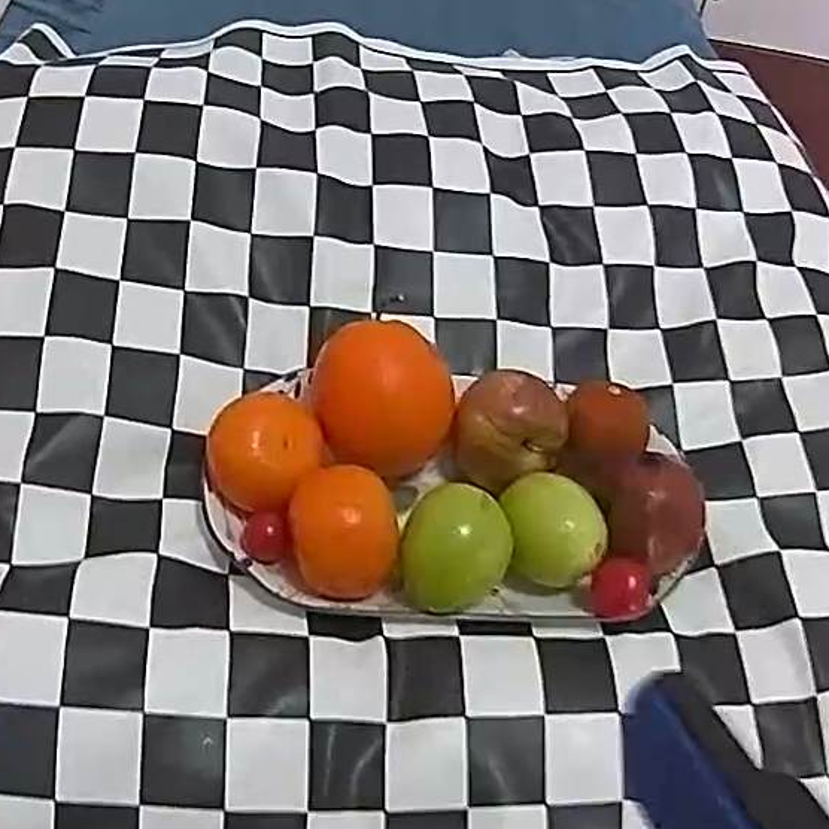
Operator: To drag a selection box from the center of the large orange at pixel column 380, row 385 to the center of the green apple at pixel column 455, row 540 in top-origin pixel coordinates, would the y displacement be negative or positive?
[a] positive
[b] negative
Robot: [a]
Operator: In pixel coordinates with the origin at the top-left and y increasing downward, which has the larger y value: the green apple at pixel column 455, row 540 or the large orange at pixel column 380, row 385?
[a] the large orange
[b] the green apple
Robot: [b]
